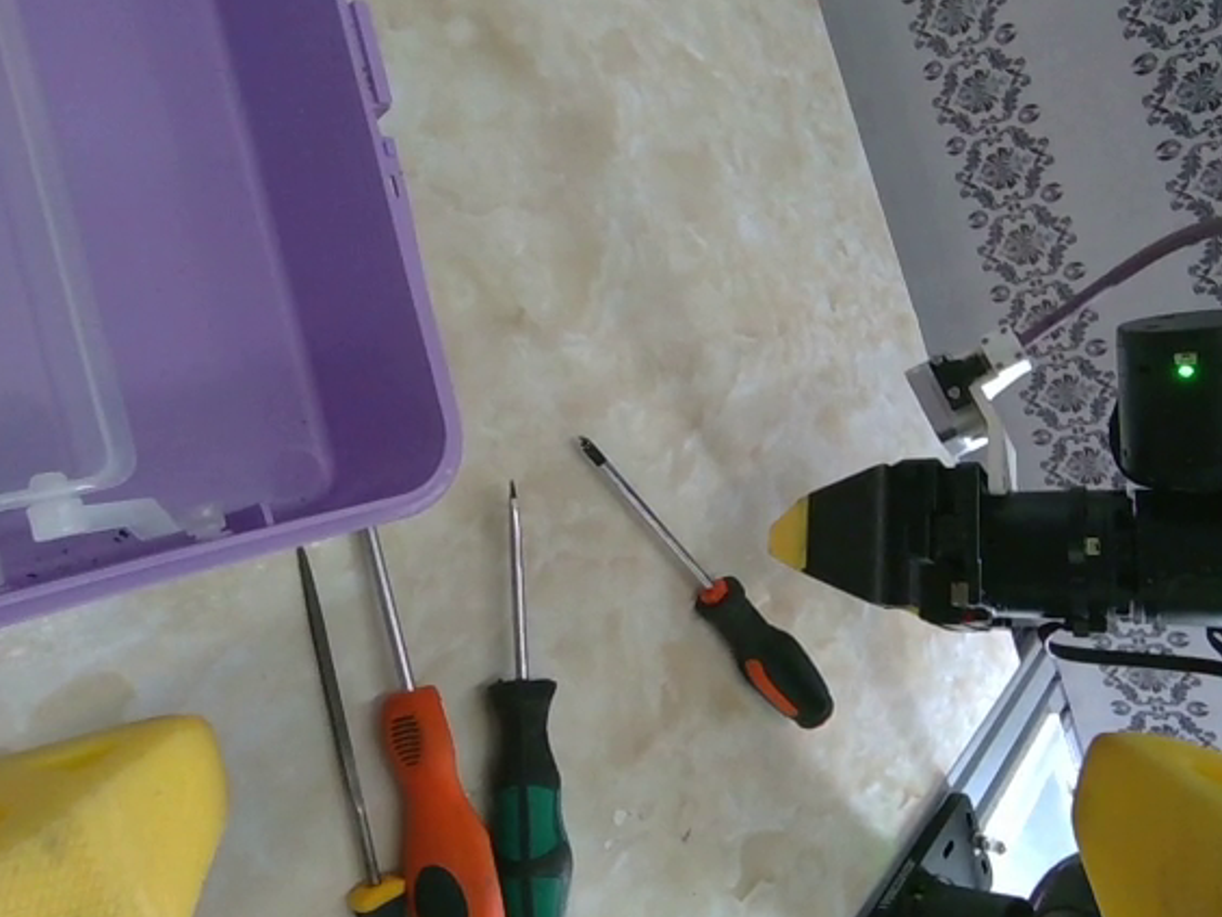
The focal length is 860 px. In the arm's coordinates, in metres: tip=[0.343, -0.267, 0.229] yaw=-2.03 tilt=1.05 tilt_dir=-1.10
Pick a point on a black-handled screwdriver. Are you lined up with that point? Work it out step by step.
Black-handled screwdriver: at (378, 900)
Spot straight below the gripper: (94, 741)
Offset right in the picture ≈ 0.087 m
Offset up in the picture ≈ -0.049 m
Picture right, in the arm's axes = (cos(yaw), sin(yaw)) = (cos(-2.03), sin(-2.03)) = (-0.443, -0.896)
Picture up, in the arm's axes = (-sin(yaw), cos(yaw)) = (0.896, -0.443)
Move = offset right · picture right + offset up · picture up = 0.087 · (-0.443, -0.896) + (-0.049) · (0.896, -0.443) = (-0.082, -0.056) m
Target = tip + move = (0.343, -0.267) + (-0.082, -0.056) = (0.261, -0.323) m
Distance to move = √((-0.082)² + (-0.056)²) = 0.099 m
Lined up (within 0.02 m)? 0.099 ≥ 0.02, so no
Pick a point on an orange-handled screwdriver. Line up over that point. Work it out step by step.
Orange-handled screwdriver: at (449, 861)
Spot straight below the gripper: (94, 741)
Offset right in the picture ≈ 0.103 m
Offset up in the picture ≈ -0.036 m
Picture right, in the arm's axes = (cos(yaw), sin(yaw)) = (cos(-2.03), sin(-2.03)) = (-0.443, -0.896)
Picture up, in the arm's axes = (-sin(yaw), cos(yaw)) = (0.896, -0.443)
Move = offset right · picture right + offset up · picture up = 0.103 · (-0.443, -0.896) + (-0.036) · (0.896, -0.443) = (-0.078, -0.076) m
Target = tip + move = (0.343, -0.267) + (-0.078, -0.076) = (0.265, -0.343) m
Distance to move = √((-0.078)² + (-0.076)²) = 0.109 m
Already lined up (within 0.02 m)? 0.109 ≥ 0.02, so no
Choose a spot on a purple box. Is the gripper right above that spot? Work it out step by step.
Purple box: at (209, 369)
Spot straight below the gripper: (94, 741)
Offset right in the picture ≈ 0.011 m
Offset up in the picture ≈ 0.114 m
Picture right, in the arm's axes = (cos(yaw), sin(yaw)) = (cos(-2.03), sin(-2.03)) = (-0.443, -0.896)
Picture up, in the arm's axes = (-sin(yaw), cos(yaw)) = (0.896, -0.443)
Move = offset right · picture right + offset up · picture up = 0.011 · (-0.443, -0.896) + 0.114 · (0.896, -0.443) = (0.097, -0.060) m
Target = tip + move = (0.343, -0.267) + (0.097, -0.060) = (0.440, -0.327) m
Distance to move = √(0.097² + (-0.060)²) = 0.114 m
Lined up (within 0.02 m)? 0.114 ≥ 0.02, so no
